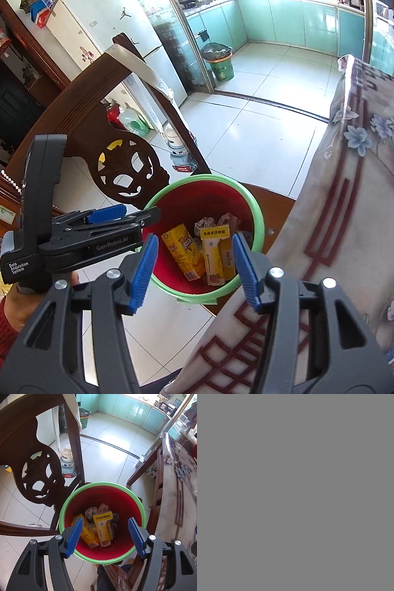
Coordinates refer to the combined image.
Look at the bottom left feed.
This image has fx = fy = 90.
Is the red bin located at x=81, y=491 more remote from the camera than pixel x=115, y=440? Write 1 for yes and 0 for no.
0

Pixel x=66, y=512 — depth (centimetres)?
Roughly 24.7 centimetres from the viewpoint.

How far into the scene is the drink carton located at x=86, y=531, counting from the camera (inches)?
Estimated at 11.7 inches.

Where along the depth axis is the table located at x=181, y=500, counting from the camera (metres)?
Roughly 0.209 metres.

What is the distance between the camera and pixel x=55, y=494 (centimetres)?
Roughly 33.0 centimetres.

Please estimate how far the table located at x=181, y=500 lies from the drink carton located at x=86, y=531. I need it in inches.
About 13.3 inches, straight-line.

